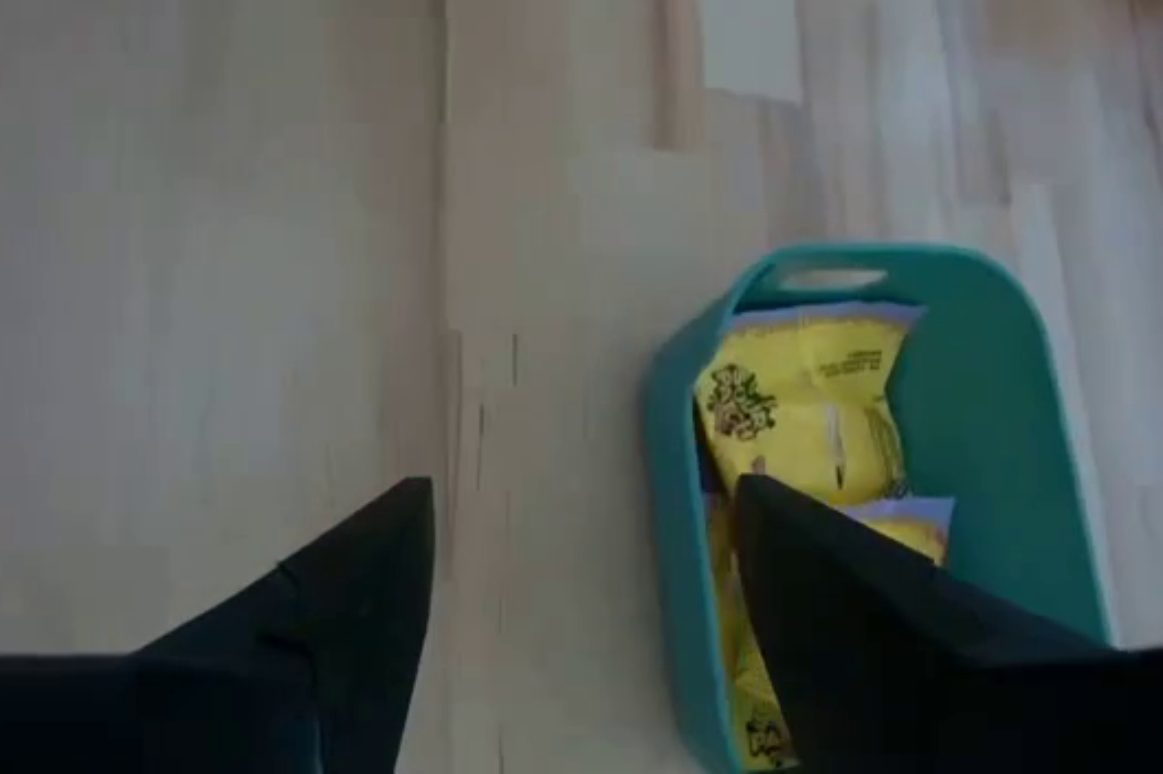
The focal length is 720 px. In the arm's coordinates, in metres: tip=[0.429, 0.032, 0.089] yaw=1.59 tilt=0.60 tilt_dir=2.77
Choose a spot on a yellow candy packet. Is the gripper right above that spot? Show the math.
Yellow candy packet: pixel (790, 388)
Spot straight below the gripper: (451, 511)
Offset right in the picture: about 0.094 m
Offset up in the picture: about 0.035 m
Picture right, in the arm's axes = (cos(yaw), sin(yaw)) = (cos(1.59), sin(1.59)) = (-0.019, 1.000)
Picture up, in the arm's axes = (-sin(yaw), cos(yaw)) = (-1.000, -0.019)
Move = offset right * picture right + offset up * picture up = 0.094 * (-0.019, 1.000) + 0.035 * (-1.000, -0.019) = (-0.037, 0.093) m
Target = tip + move = (0.429, 0.032) + (-0.037, 0.093) = (0.392, 0.125) m
Length of the move = sqrt((-0.037)^2 + 0.093^2) = 0.100 m
Lined up (within 0.02 m)? 0.100 >= 0.02, so no
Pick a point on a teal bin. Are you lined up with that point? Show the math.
Teal bin: pixel (975, 399)
Spot straight below the gripper: (451, 511)
Offset right in the picture: about 0.150 m
Offset up in the picture: about 0.033 m
Picture right, in the arm's axes = (cos(yaw), sin(yaw)) = (cos(1.59), sin(1.59)) = (-0.019, 1.000)
Picture up, in the arm's axes = (-sin(yaw), cos(yaw)) = (-1.000, -0.019)
Move = offset right * picture right + offset up * picture up = 0.150 * (-0.019, 1.000) + 0.033 * (-1.000, -0.019) = (-0.036, 0.149) m
Target = tip + move = (0.429, 0.032) + (-0.036, 0.149) = (0.393, 0.181) m
Length of the move = sqrt((-0.036)^2 + 0.149^2) = 0.153 m
Lined up (within 0.02 m)? 0.153 >= 0.02, so no
